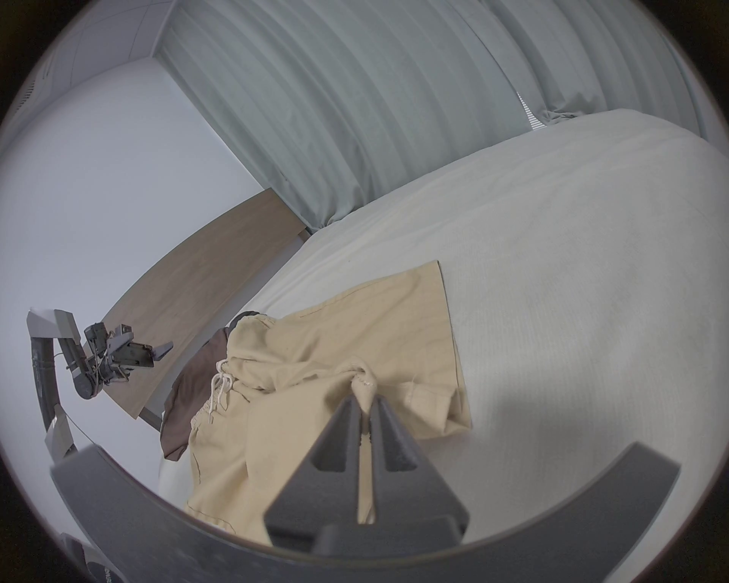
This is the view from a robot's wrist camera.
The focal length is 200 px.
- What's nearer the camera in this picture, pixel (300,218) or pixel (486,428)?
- It's pixel (486,428).
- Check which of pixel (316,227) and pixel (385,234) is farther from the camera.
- Pixel (316,227).
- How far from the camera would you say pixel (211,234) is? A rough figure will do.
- Somewhere near 35 inches.
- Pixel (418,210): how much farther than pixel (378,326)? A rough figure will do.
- Just about 10 inches.
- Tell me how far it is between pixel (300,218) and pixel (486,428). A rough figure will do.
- 57 inches or so.
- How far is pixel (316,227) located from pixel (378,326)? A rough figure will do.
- I get 50 inches.
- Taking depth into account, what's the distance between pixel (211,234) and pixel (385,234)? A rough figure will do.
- 40 inches or so.
